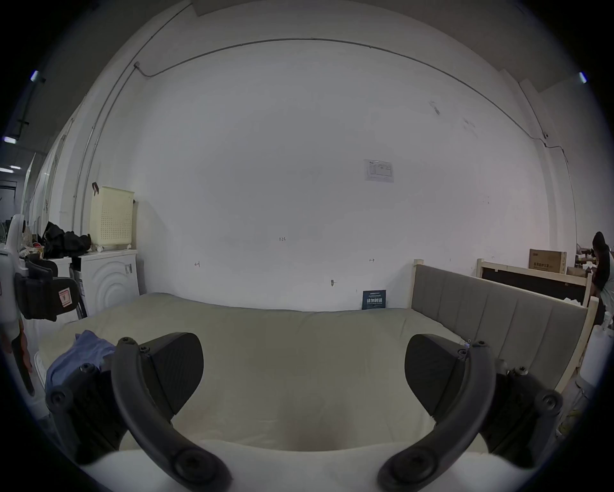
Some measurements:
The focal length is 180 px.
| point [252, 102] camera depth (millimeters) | 1108 |
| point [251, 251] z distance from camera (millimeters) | 1168 |
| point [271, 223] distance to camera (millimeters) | 1164 |
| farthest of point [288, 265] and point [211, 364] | point [288, 265] |
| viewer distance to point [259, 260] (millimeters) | 1170 |
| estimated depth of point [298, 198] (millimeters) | 1162 |
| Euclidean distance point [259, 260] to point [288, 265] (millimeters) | 195 |
